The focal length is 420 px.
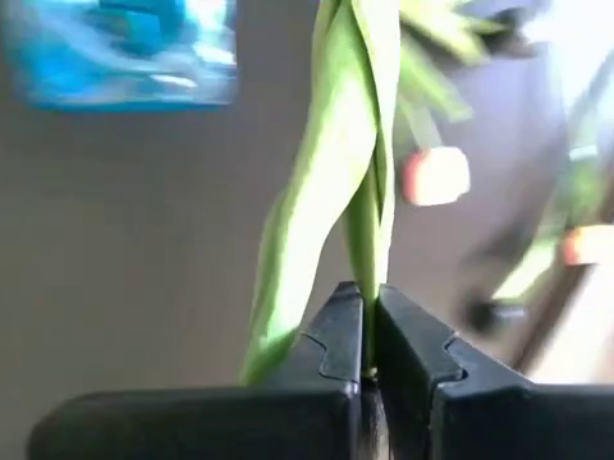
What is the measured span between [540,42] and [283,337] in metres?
0.40

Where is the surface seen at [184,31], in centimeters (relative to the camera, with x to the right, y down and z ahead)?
(-5.4, -8.9, 18.8)

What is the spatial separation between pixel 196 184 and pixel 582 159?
412mm

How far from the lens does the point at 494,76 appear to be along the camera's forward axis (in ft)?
1.14

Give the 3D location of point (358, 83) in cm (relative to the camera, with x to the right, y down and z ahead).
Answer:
(1.1, -3.2, 9.0)

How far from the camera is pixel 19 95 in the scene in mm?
215

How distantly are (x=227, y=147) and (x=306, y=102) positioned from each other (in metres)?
0.06

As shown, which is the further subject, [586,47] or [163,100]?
[586,47]

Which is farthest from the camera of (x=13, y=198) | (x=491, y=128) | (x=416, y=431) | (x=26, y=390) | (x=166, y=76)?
(x=491, y=128)

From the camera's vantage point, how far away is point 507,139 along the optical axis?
1.228 feet

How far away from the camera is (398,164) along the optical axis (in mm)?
325

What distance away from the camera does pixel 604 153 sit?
45.1 centimetres

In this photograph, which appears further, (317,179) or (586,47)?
(586,47)

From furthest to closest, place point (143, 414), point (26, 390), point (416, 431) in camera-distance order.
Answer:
point (26, 390)
point (416, 431)
point (143, 414)

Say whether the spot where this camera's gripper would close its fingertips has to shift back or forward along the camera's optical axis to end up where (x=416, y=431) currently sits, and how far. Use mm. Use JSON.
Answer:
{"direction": "back", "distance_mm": 40}

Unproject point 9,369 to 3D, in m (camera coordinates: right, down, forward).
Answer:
(-0.170, 0.080, 0.248)

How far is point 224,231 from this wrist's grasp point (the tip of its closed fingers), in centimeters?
18.8

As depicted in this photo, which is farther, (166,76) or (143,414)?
(166,76)

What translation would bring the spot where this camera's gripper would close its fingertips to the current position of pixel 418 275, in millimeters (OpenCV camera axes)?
(84, 22, 263)

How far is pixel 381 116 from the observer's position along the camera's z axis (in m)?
0.09

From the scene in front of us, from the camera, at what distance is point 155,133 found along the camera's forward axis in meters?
0.25

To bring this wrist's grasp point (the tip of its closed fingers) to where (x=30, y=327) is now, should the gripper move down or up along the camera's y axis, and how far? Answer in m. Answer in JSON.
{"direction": "down", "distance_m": 0.037}

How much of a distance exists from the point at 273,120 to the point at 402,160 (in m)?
0.11

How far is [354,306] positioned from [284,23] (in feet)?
0.74

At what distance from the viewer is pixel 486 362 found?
64 millimetres

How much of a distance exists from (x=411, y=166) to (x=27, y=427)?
1.011 feet

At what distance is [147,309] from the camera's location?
27.3cm
